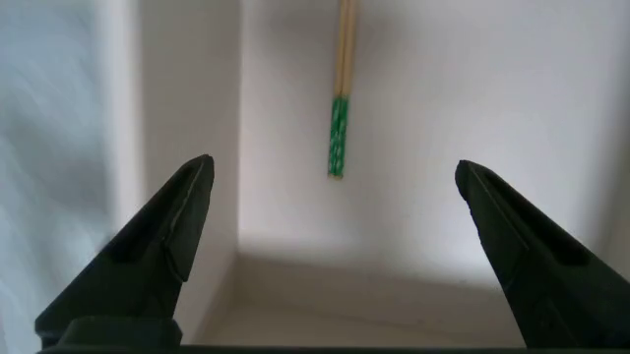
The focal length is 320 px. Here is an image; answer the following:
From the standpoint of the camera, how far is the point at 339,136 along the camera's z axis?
0.987ft

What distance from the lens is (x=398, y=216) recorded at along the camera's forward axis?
315 millimetres

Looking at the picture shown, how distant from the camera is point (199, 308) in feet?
0.910

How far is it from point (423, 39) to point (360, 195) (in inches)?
5.93

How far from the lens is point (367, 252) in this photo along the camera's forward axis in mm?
329

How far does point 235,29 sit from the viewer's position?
0.904ft

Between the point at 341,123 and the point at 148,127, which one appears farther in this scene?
the point at 341,123

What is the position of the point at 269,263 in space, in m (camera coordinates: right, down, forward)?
(-0.046, 0.093, 0.351)

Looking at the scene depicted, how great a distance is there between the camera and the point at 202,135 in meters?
0.247

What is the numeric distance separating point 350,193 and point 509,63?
0.176m

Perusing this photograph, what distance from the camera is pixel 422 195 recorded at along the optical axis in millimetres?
305

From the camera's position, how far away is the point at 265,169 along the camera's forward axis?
325 millimetres

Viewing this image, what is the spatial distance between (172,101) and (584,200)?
0.340m

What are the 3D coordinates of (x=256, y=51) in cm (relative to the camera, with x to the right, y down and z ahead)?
(-5.0, -11.5, 29.1)

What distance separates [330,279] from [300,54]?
230 millimetres

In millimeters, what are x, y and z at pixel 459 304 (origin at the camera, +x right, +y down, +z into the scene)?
(151, 129, 325)

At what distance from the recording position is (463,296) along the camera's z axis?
321 millimetres

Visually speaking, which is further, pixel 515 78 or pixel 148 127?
pixel 515 78

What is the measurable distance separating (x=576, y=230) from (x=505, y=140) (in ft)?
0.336

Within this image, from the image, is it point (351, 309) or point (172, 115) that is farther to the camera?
point (351, 309)

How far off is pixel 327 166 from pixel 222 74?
127 millimetres
